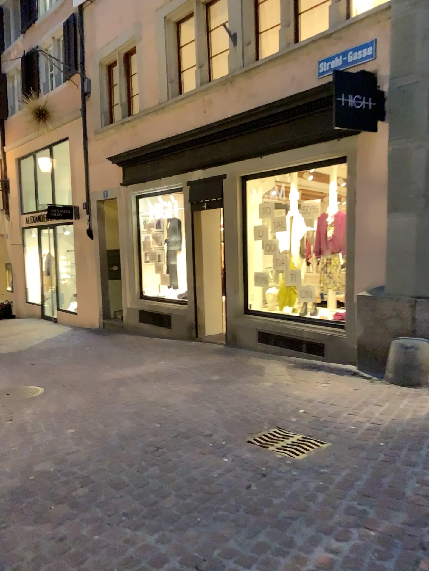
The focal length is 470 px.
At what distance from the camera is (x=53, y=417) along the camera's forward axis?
4312mm

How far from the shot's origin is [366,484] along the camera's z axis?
2670 mm

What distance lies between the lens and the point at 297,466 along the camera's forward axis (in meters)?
2.97

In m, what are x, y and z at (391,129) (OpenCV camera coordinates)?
(1.76, -1.49, 4.71)

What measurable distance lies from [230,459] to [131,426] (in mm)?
1155

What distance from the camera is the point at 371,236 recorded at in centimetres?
492

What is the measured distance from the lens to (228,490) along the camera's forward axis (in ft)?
8.79

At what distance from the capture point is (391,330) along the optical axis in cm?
472

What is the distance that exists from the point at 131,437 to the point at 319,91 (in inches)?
151

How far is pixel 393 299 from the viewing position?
187 inches

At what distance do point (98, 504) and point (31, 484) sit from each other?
572 millimetres

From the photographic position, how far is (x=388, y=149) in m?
4.74

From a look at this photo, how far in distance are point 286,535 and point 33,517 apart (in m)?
1.32

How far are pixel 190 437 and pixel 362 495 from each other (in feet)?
4.71

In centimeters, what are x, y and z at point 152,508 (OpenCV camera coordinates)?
(-33, 122, 253)

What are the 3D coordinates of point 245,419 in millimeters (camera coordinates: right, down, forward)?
(266, 1160, 3924)

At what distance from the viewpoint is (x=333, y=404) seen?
13.5 ft
